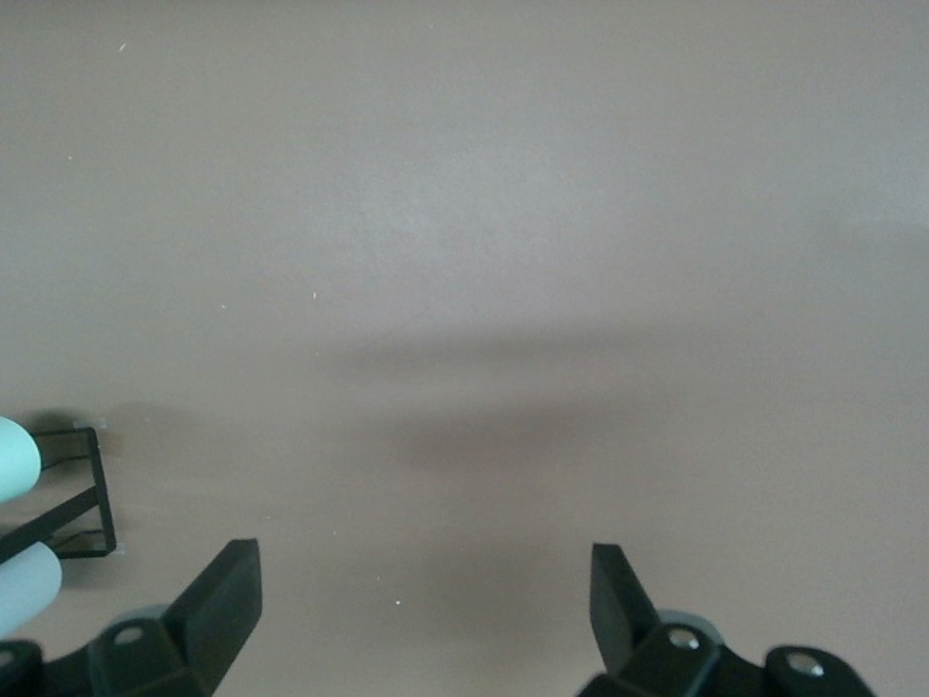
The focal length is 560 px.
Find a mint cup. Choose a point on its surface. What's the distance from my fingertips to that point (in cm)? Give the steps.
Where the fingertips would meet: pixel (431, 555), depth ≈ 16.4 cm
Mint cup: pixel (12, 453), depth ≈ 45.2 cm
Ahead = object depth - fingertip depth = 45.2 - 16.4 = 28.8 cm
Right of the fingertips ≈ -36.0 cm
Down from the fingertips ≈ 2.4 cm
Distance = √(ahead² + right² + down²) = √(28.8² + (-36.0)² + 2.4²) = 46.2 cm
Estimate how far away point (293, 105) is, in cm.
51.1
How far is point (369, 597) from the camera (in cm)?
58.1
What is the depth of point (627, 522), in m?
0.571
